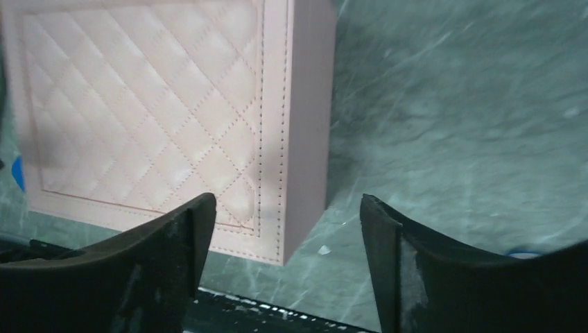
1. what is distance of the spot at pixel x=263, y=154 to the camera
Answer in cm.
It's 16.6 cm away.
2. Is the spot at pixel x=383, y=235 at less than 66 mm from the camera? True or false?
false
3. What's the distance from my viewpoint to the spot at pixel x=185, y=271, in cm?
Close to 11.2 cm.
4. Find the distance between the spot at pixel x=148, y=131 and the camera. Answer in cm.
The depth is 19.2 cm.
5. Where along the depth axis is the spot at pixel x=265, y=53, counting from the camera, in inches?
Looks like 6.2 in.
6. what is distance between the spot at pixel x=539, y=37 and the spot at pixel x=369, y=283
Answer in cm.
They're about 23.3 cm apart.
